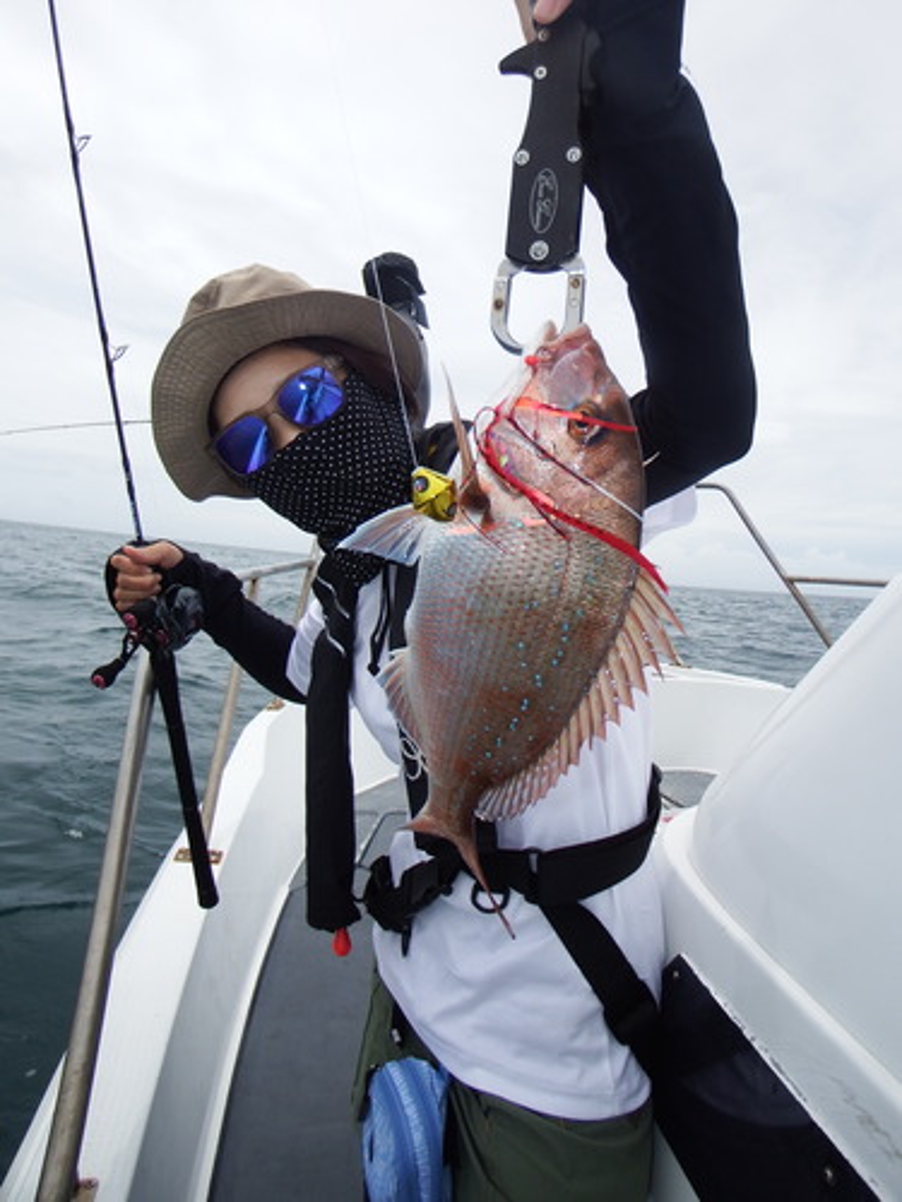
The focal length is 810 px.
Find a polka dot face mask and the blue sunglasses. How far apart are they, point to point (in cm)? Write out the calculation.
Polka dot face mask: pixel (342, 467), depth: about 85.8 cm
Blue sunglasses: pixel (287, 402), depth: about 88.7 cm
Difference across the image: about 10.0 cm
Depth difference = 88.7 - 85.8 = 2.9 cm
Total distance = sqrt(difference across the image^2 + depth difference^2) = sqrt(10.0^2 + 2.9^2) = 10.4 cm
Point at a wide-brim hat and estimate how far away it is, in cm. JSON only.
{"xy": [244, 335], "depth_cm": 91.6}
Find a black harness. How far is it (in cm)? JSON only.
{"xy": [554, 902], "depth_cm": 73.3}
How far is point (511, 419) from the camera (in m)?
0.677
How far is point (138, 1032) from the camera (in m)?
1.046
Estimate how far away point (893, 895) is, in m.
0.595
